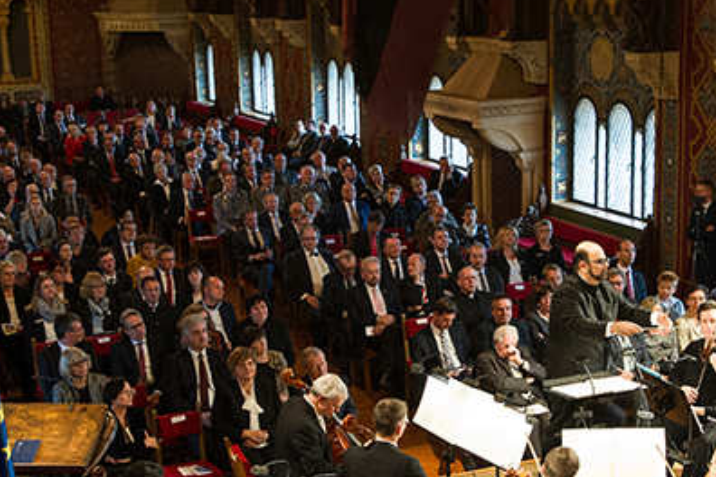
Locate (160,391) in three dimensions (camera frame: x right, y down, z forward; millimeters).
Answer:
(-1218, 948, 7725)

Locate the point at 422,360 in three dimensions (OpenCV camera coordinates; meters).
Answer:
(0.45, 0.85, 8.62)

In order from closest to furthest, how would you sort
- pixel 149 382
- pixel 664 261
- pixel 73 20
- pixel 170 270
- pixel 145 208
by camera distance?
1. pixel 149 382
2. pixel 170 270
3. pixel 664 261
4. pixel 145 208
5. pixel 73 20

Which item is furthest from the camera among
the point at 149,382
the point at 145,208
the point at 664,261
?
the point at 145,208

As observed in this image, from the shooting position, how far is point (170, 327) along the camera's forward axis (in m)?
8.80

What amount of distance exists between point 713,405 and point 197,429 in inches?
125

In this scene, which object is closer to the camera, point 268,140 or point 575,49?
point 575,49

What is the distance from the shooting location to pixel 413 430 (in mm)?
8890

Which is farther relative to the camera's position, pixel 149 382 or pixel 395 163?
pixel 395 163

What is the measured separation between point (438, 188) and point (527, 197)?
81.2 inches

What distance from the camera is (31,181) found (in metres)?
15.2

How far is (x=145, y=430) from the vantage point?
7.44 metres

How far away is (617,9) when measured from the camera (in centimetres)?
1233

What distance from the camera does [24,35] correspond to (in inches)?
1024

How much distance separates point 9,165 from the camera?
15883 mm

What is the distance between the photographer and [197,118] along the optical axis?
2490 centimetres

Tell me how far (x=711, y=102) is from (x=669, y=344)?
3531mm

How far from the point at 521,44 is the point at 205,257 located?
448 centimetres

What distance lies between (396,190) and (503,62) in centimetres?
188

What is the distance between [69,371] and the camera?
24.5 ft

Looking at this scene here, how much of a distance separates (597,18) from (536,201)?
2.16 metres

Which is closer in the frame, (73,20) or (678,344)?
(678,344)

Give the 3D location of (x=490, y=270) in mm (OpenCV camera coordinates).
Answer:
(1082, 258, 10019)
